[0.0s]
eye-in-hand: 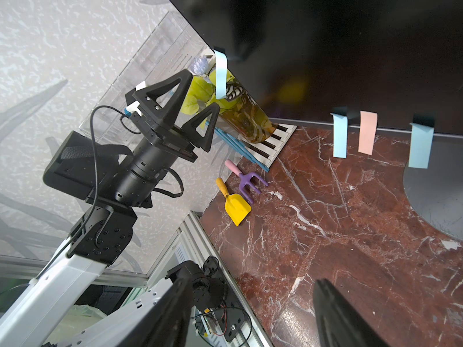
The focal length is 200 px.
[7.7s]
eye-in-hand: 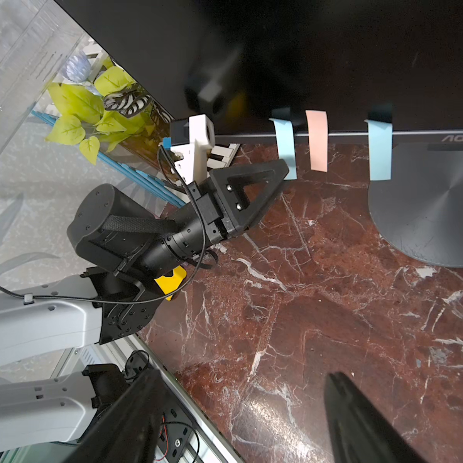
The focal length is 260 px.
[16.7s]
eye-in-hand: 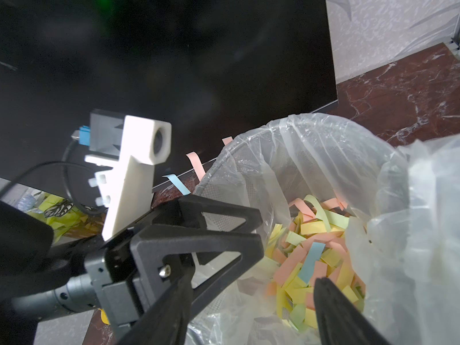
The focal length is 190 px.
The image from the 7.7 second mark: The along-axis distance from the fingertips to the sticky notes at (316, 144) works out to 23 centimetres.
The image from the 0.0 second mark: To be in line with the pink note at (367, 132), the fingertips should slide 16 centimetres right.
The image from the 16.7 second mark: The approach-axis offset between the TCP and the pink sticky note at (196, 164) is 30 centimetres.
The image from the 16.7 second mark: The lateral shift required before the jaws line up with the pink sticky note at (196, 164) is 11 centimetres left.
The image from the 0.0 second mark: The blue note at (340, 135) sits 29 centimetres from the camera.
